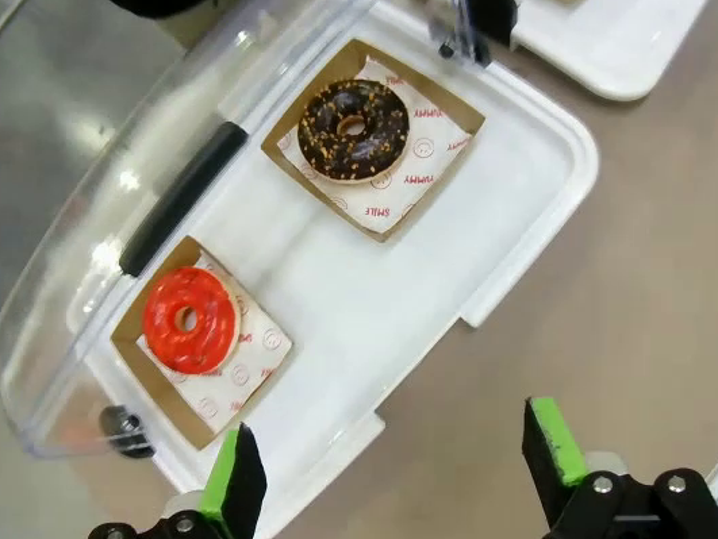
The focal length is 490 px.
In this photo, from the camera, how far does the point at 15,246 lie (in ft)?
5.489

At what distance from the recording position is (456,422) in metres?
0.367

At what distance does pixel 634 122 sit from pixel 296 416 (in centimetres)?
38.1

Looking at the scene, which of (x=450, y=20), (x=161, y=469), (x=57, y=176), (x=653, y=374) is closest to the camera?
(x=653, y=374)

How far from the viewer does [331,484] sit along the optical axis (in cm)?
38.2

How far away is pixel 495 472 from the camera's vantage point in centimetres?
35.4

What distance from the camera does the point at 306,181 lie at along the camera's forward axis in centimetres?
39.7

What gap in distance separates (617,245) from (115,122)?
5.874 ft

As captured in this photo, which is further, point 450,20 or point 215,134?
point 450,20

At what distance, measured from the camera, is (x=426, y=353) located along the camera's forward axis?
368 millimetres

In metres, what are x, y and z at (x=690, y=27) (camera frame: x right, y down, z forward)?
(0.301, -0.219, 0.332)

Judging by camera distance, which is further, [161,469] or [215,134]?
[161,469]

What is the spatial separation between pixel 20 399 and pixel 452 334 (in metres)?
0.321

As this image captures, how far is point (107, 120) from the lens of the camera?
165.3 centimetres

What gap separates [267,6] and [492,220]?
0.757 ft

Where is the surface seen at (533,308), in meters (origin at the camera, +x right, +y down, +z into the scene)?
(0.136, 0.030, 0.365)

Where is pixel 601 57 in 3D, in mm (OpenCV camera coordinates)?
(213, -187, 367)

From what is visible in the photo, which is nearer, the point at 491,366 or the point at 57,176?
the point at 491,366

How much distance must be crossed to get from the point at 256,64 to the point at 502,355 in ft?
0.893

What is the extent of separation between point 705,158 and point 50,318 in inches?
20.39

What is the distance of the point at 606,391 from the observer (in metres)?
0.343

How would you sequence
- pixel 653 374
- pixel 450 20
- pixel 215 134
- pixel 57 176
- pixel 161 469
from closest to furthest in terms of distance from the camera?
1. pixel 215 134
2. pixel 653 374
3. pixel 450 20
4. pixel 161 469
5. pixel 57 176

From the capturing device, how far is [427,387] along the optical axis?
37.6 centimetres
